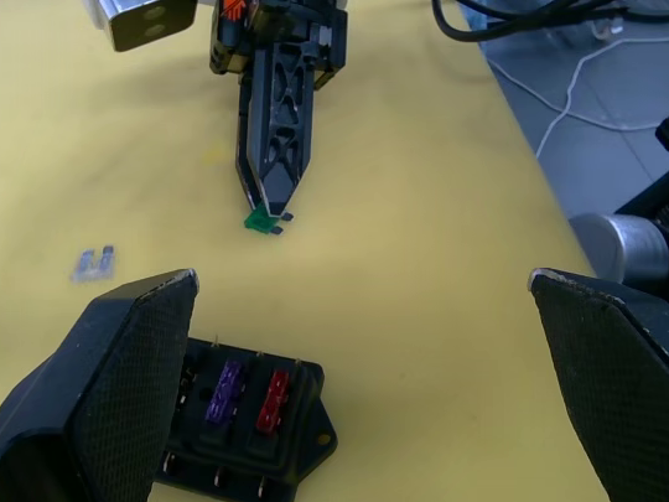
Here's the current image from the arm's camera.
[INFO] camera range gap the greyish-purple fuse at (94,263) over the purple fuse at (224,393): 6.7 centimeters
[INFO] depth at the red fuse at (274,398): 14.9 centimeters
[INFO] nearer the camera, the spot at (270,284) or the spot at (221,78): The spot at (270,284)
